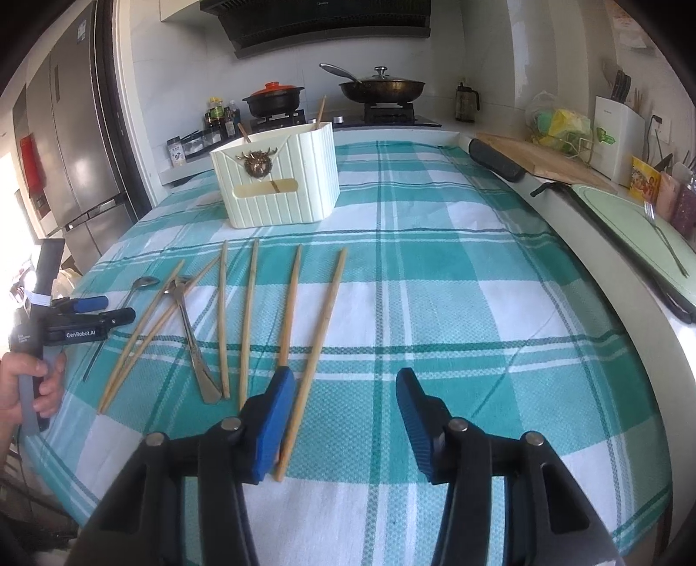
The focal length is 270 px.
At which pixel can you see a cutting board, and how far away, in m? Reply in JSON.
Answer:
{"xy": [544, 161], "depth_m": 0.317}

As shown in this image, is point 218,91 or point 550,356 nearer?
point 550,356

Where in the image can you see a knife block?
(618, 131)

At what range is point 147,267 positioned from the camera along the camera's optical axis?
332mm

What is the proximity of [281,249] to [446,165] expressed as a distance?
0.44 meters

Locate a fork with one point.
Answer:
[659,230]

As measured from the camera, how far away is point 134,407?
0.530 feet

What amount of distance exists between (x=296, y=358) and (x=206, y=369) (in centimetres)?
7.4

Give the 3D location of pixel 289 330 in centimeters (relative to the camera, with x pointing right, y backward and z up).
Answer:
(-4.4, -21.2, -2.4)

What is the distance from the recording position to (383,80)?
0.65 meters

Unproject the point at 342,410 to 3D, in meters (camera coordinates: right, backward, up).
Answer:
(0.000, -0.161, -0.070)

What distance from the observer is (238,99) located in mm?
980

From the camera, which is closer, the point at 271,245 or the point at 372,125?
the point at 271,245

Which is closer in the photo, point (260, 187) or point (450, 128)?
point (260, 187)

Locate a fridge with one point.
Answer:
(74, 144)

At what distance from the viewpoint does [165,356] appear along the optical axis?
0.20 m

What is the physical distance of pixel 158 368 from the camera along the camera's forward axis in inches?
7.52

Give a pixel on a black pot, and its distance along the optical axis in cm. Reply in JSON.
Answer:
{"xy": [274, 98], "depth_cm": 75.8}

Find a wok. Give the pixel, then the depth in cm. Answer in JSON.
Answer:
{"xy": [383, 87], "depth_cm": 67.1}

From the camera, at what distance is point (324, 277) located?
10.29 inches

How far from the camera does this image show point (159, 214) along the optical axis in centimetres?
52.0

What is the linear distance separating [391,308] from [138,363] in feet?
0.80

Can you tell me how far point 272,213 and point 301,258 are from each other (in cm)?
10.6
